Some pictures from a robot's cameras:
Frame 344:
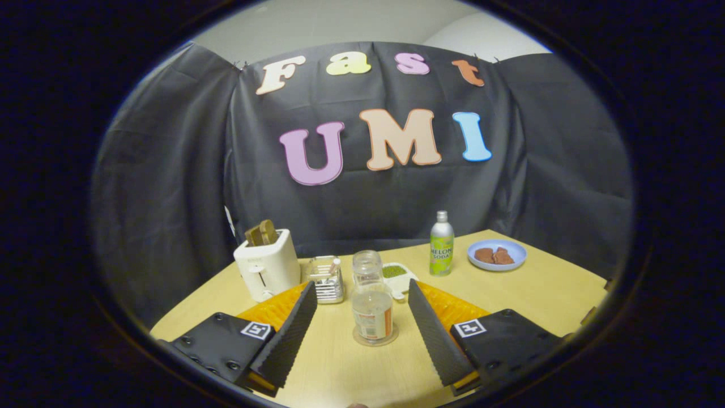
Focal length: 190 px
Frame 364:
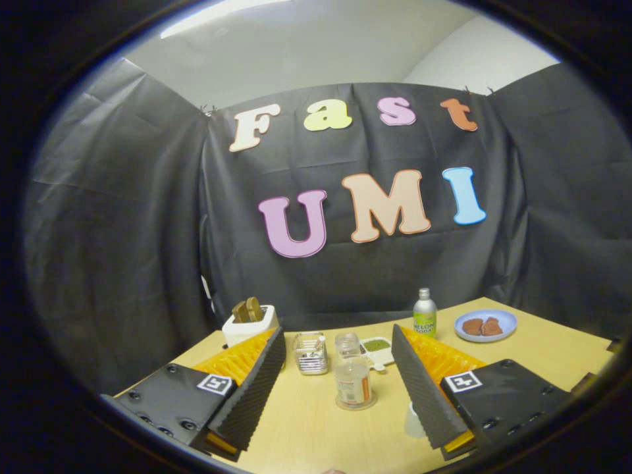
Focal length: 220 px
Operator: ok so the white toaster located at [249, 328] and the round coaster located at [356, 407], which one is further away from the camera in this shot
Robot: The white toaster.
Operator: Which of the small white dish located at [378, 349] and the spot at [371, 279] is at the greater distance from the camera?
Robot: The spot at [371, 279].
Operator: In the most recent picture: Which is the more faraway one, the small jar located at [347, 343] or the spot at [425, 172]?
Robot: The spot at [425, 172].
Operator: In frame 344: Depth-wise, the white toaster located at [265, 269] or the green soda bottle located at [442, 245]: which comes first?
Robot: The white toaster.
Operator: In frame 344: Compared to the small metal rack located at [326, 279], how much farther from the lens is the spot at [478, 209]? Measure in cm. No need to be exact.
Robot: 40 cm.
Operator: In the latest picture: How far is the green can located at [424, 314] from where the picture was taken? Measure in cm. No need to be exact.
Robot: 43 cm.
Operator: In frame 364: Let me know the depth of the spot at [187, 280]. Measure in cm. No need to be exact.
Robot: 73 cm.
